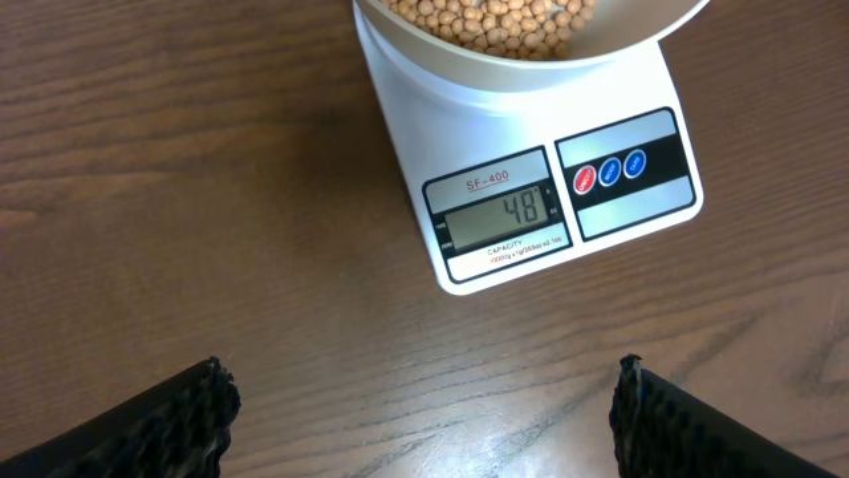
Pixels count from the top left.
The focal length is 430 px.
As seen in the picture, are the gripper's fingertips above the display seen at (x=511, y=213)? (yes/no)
No.
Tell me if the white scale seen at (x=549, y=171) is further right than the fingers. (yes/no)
yes
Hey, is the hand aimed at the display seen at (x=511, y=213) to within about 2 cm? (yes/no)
no
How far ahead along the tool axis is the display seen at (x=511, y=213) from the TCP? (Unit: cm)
The remaining forward travel before the fingers are even with the display seen at (x=511, y=213) is 13.6 cm.
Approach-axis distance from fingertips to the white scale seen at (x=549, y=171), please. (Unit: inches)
In the pointing direction, the distance still to close between the jaws and the white scale seen at (x=549, y=171) is 5.7 in.
